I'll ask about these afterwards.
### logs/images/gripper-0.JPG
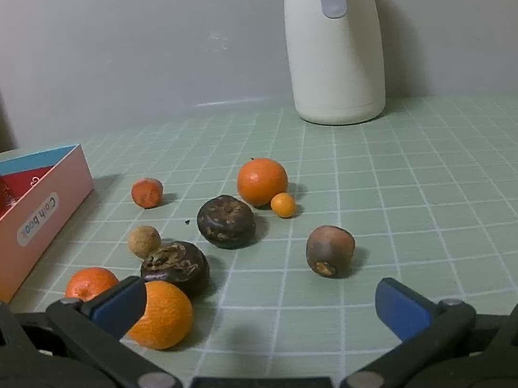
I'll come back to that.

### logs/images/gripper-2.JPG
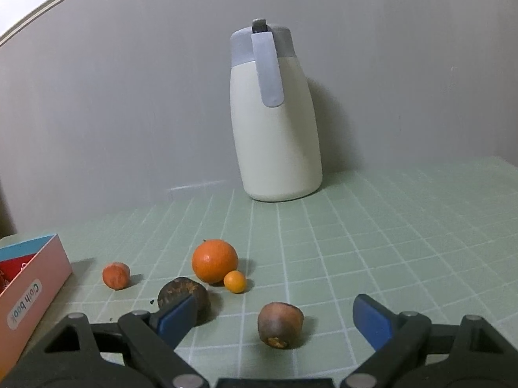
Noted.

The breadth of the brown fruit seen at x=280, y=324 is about 3.0 cm.
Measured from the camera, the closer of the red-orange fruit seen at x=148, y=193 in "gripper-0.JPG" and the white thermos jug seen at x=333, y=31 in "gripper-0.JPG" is the red-orange fruit.
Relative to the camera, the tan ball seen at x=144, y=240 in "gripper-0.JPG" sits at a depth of 25.4 cm.
